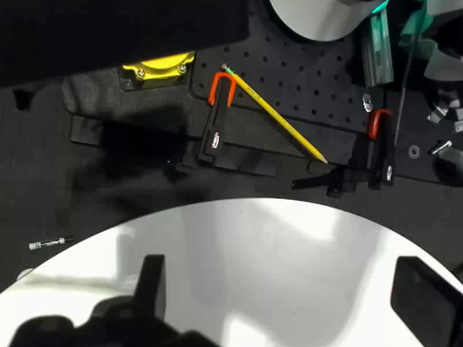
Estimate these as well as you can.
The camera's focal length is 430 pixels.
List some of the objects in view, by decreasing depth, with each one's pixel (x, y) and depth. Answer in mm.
1. orange and black clamp: [381, 129], 619 mm
2. black perforated board: [306, 81], 591 mm
3. orange and black clamp: [221, 95], 552 mm

